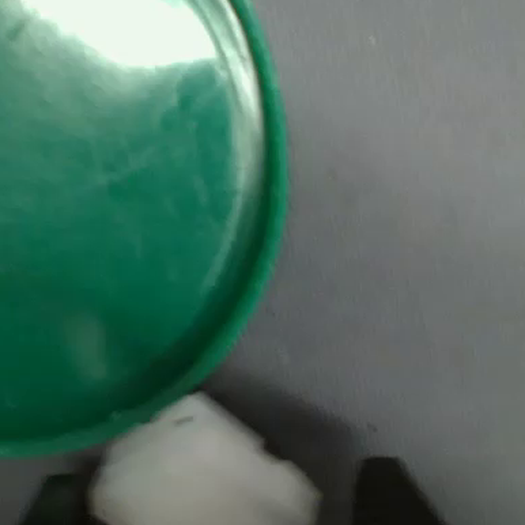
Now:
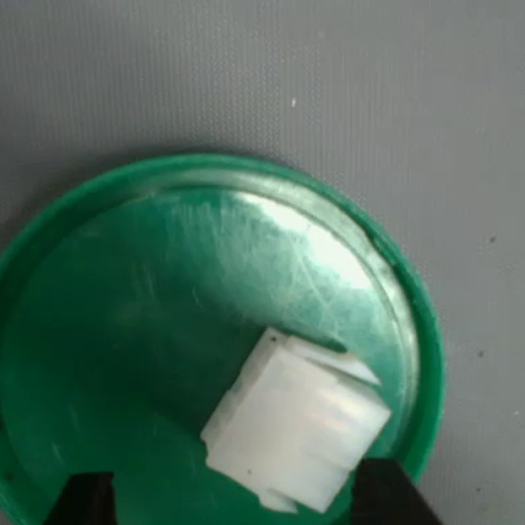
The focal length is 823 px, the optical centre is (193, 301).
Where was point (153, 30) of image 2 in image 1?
out of view
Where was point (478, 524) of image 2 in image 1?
[343, 234]
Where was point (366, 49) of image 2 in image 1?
out of view
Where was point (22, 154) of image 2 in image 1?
out of view
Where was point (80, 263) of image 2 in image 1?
out of view
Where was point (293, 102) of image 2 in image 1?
out of view
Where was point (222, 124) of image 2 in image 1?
out of view
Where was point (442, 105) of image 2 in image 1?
out of view
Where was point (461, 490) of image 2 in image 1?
[307, 187]
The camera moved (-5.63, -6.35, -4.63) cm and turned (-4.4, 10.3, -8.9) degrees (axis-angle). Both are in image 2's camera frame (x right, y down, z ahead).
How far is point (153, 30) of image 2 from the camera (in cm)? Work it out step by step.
In image 1: out of view, so can't triangulate
Depth ≈ 13.9 cm
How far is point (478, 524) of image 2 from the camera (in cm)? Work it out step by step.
In image 1: (343, 234)
Lens distortion: small
With the camera's turn undone = (343, 234) rotated by (4.4, -10.3, 8.9) degrees = (208, 184)
Disparity in y = 184 − 524 = -340 px
Pixels from centre = 184 − 301 = -117 px
Depth = (focal length × move down − pixels from centre × move ahead) ÷ disparity = (823 × (-6.35) − (-117) × (-4.63)) ÷ (-340) = (-5226.05 − 541.71) ÷ (-340) = -5767.76 ÷ (-340) = 17.0 cm
